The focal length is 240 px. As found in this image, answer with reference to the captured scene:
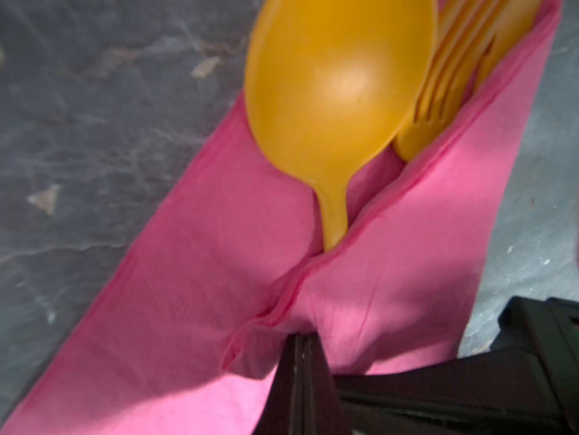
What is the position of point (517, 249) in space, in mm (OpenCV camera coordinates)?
(125, 17, 127)

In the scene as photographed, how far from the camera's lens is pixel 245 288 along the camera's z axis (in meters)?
0.075

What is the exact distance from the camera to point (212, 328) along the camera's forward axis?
0.077 meters

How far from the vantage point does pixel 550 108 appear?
0.090 meters

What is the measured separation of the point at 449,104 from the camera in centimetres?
6.5

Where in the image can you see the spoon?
(334,82)

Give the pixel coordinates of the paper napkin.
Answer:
(401, 263)

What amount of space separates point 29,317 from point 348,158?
0.280ft

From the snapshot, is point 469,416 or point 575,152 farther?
point 575,152

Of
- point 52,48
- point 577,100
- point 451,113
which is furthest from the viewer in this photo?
point 577,100

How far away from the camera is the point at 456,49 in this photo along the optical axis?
60mm

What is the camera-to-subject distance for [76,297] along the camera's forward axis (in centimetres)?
6.3

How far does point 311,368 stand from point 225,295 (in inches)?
1.32

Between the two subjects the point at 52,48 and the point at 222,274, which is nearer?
the point at 52,48

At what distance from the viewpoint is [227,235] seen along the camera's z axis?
6.7 centimetres

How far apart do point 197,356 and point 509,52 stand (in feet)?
0.409

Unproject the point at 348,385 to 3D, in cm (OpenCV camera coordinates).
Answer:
(2.3, 5.9, 9.2)

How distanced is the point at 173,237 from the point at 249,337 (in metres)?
0.042

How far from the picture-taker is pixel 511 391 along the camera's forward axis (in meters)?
0.073
